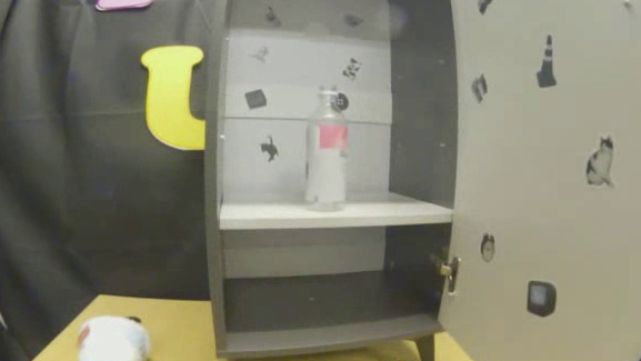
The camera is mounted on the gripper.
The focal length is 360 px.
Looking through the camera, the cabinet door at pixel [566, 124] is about 297 millimeters away.
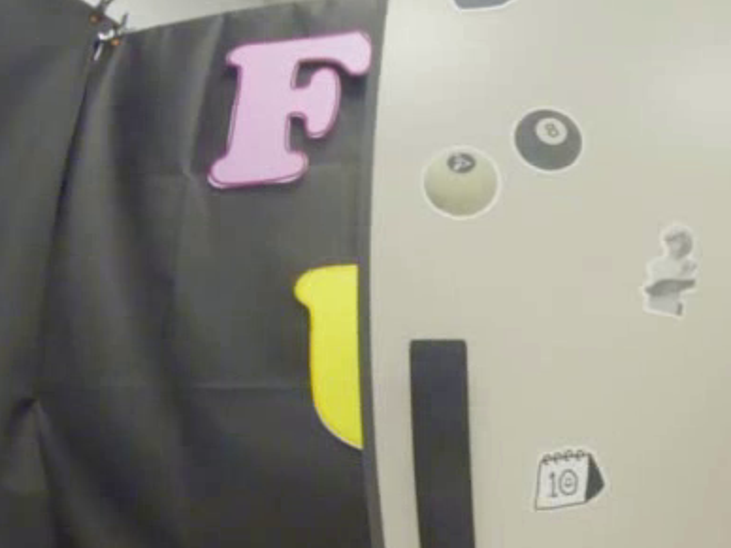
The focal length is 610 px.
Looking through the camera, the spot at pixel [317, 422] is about 914 millimeters away.
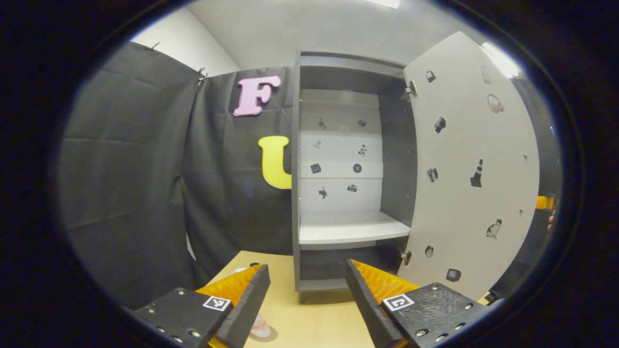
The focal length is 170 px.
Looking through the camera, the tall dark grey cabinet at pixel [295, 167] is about 395 millimeters away.
